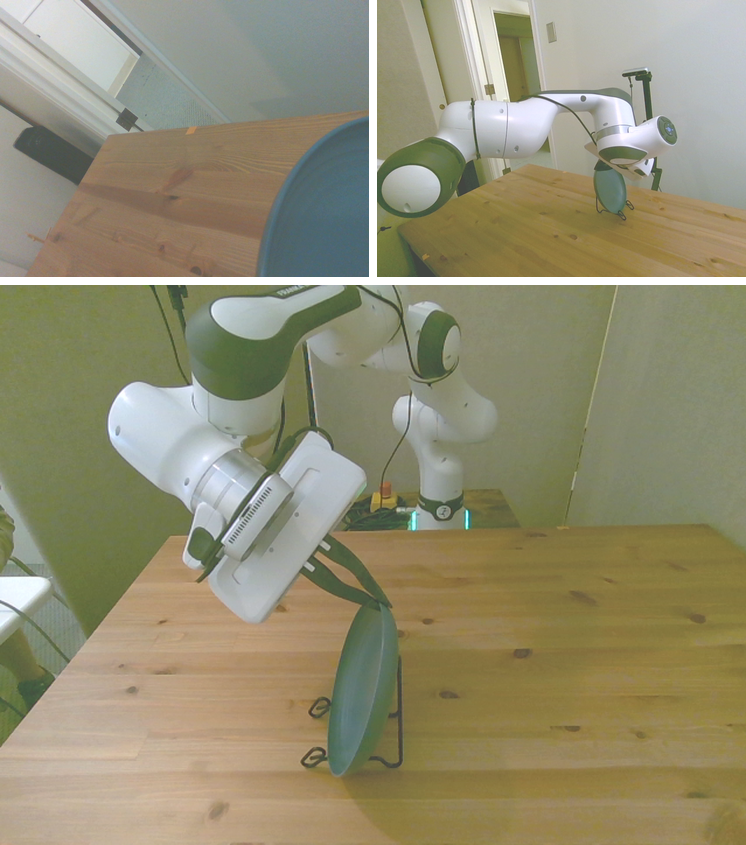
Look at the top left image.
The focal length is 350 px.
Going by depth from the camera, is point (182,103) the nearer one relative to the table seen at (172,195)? no
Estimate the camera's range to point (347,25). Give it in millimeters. 653mm
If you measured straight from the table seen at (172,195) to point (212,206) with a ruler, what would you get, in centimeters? 9cm
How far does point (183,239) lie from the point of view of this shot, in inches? 18in
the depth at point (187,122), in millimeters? 2161mm
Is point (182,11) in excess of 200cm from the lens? no
